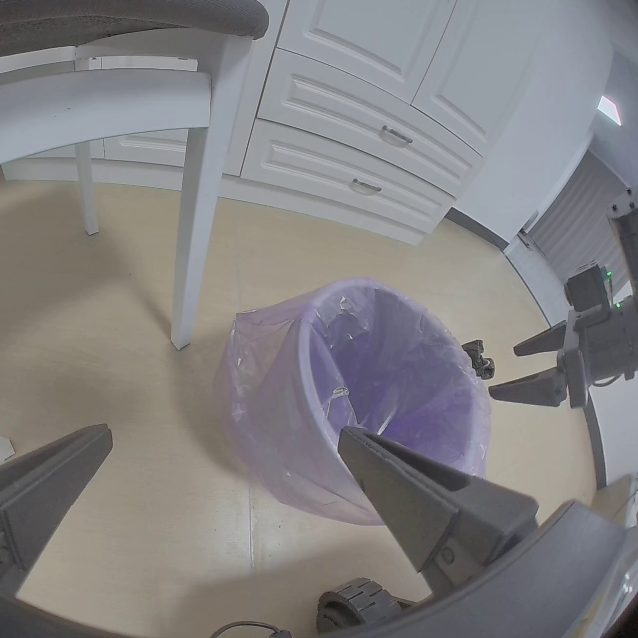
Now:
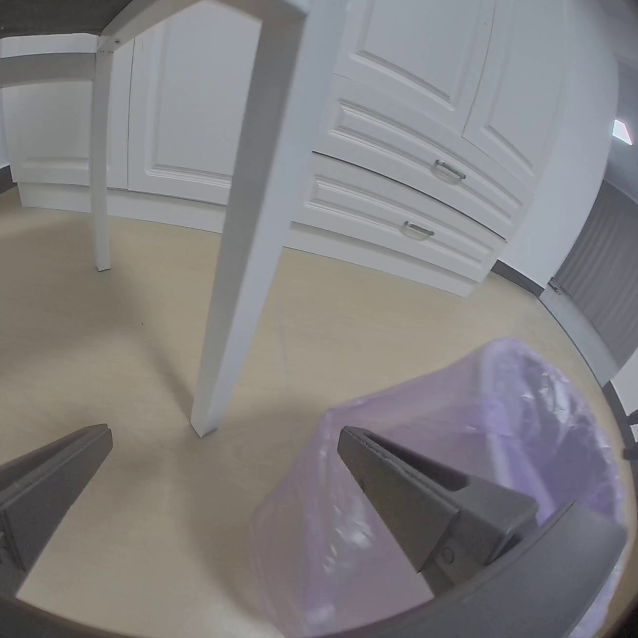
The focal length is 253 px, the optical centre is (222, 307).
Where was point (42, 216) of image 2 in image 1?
[27, 188]
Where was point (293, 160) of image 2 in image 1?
[207, 194]
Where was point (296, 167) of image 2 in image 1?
[209, 197]
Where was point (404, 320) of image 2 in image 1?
[347, 264]
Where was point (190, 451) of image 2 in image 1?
[172, 359]
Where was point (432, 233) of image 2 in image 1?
[380, 189]
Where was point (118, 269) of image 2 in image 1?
[104, 232]
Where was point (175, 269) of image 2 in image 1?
[152, 228]
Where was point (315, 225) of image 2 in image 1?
[272, 183]
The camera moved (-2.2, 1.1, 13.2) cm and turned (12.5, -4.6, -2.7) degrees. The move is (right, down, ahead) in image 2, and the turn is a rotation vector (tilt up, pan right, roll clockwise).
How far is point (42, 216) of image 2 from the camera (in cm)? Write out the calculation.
In image 1: (27, 188)
Lens distortion: too large to triangulate
Depth by eye ≈ 61.8 cm
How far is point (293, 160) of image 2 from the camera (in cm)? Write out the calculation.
In image 1: (207, 194)
Lens distortion: too large to triangulate
Depth by eye ≈ 9.6 cm
